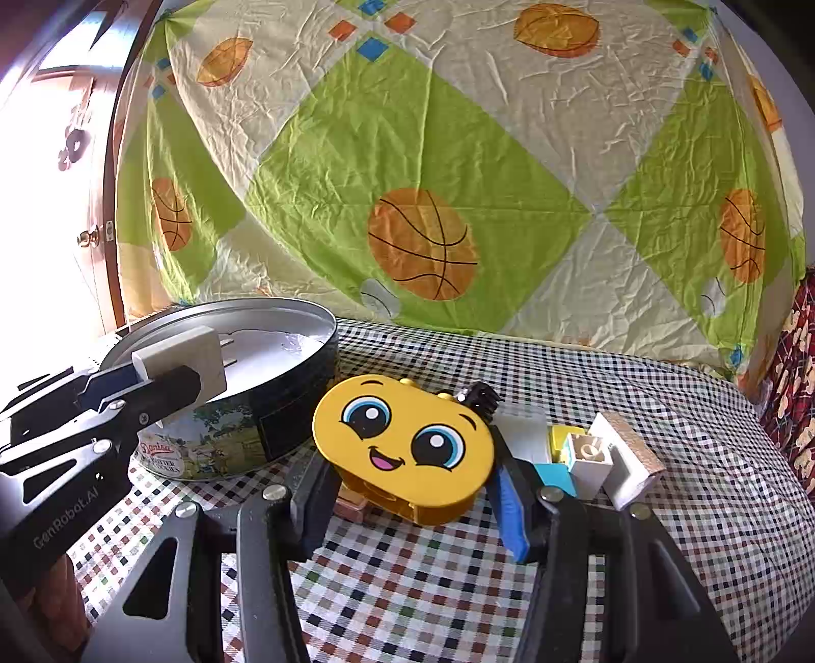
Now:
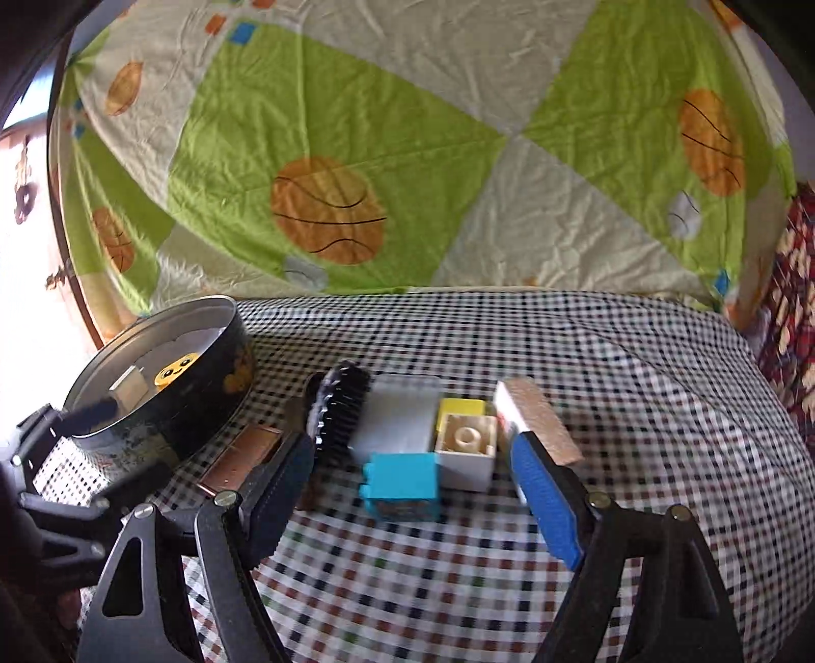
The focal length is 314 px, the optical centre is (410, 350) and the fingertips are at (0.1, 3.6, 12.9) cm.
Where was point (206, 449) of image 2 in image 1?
[298, 452]
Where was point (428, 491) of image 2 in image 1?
[571, 489]
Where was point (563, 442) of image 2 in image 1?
[652, 458]
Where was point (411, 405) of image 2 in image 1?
[527, 427]
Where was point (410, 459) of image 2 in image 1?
[548, 466]
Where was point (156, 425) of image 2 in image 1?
[255, 416]
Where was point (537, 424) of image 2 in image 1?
[633, 444]
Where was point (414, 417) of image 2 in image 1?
[532, 437]
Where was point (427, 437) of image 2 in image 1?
[547, 453]
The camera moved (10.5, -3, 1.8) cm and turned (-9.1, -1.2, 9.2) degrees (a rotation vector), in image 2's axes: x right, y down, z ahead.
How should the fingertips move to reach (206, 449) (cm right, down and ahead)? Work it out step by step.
In image 1: (298, 452)
Lens distortion: too large to triangulate
Depth ≈ 22.3 cm
Right of the camera ≈ -18.0 cm
Down from the camera ≈ 8.7 cm
From the fingertips = (right, down, depth) - fingertips = (-18.0, 8.7, 22.3) - (0.1, 3.6, 12.9) = (-18.1, 5.1, 9.4) cm
Between the fingers? no
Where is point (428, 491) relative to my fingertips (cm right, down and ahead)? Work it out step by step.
In image 1: (571, 489)
Lens distortion: too large to triangulate
Depth ≈ 15.6 cm
Right of the camera ≈ 0.9 cm
Down from the camera ≈ 7.5 cm
From the fingertips = (right, down, depth) - fingertips = (0.9, 7.5, 15.6) - (0.1, 3.6, 12.9) = (0.8, 3.9, 2.7) cm
Between the fingers? no
